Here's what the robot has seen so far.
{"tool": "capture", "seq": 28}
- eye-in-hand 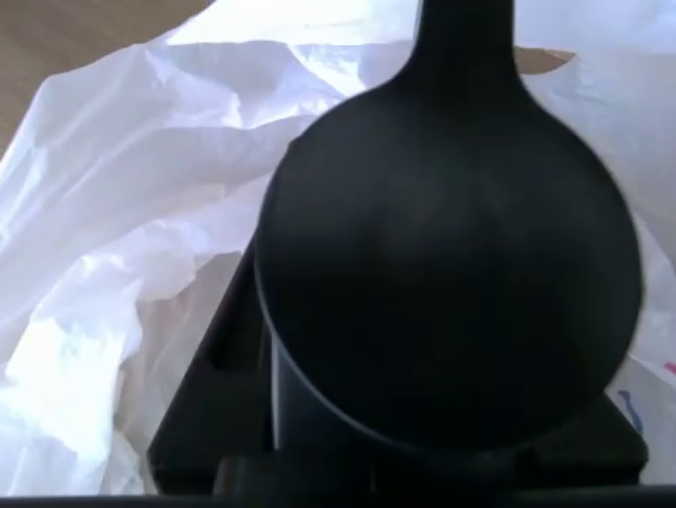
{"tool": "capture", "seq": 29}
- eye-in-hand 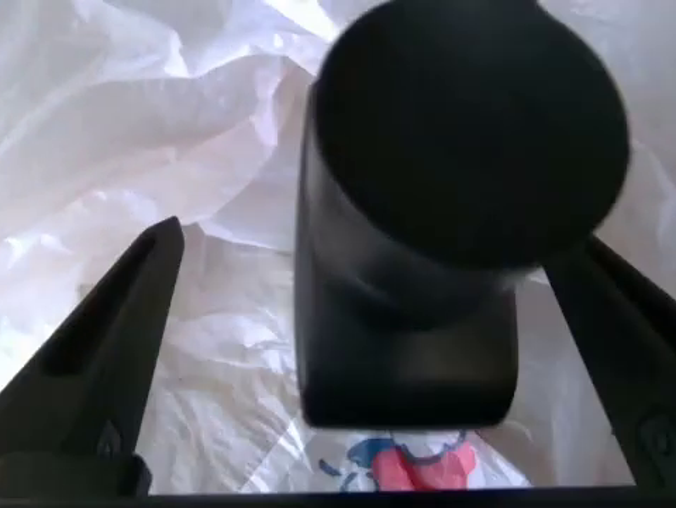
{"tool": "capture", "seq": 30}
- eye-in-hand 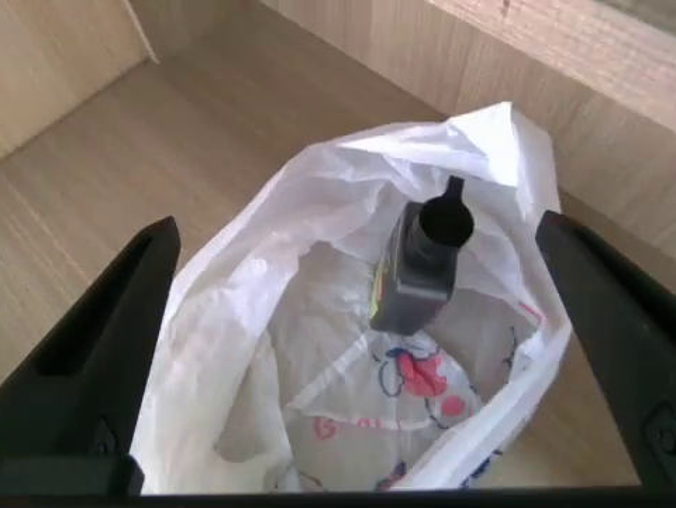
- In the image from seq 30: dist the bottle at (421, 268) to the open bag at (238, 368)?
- About 167 mm.
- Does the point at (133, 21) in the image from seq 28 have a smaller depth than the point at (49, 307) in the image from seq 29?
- No.
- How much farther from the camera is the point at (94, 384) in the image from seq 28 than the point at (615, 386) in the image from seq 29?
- 54 mm.
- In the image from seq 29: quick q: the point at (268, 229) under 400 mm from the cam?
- Yes.
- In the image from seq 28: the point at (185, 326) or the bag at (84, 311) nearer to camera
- The bag at (84, 311).
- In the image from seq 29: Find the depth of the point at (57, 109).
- About 119 mm.
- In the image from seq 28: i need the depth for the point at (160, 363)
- About 168 mm.
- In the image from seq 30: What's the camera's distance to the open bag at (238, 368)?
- About 347 mm.
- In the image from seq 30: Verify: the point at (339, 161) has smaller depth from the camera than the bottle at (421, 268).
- No.
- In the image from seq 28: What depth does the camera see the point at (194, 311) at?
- About 174 mm.
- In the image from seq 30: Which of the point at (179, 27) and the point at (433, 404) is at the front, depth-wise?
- The point at (433, 404).
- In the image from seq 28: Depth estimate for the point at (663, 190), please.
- About 217 mm.
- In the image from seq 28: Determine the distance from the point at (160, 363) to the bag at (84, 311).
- About 36 mm.
